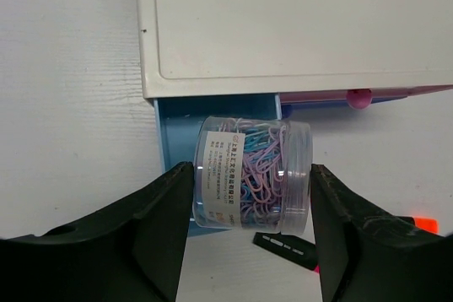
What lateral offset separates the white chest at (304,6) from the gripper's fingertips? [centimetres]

2.9 to the right

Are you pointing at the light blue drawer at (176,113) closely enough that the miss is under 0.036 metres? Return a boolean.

False

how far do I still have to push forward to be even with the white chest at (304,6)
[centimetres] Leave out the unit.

10.9

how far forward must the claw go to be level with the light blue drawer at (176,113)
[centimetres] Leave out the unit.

9.1

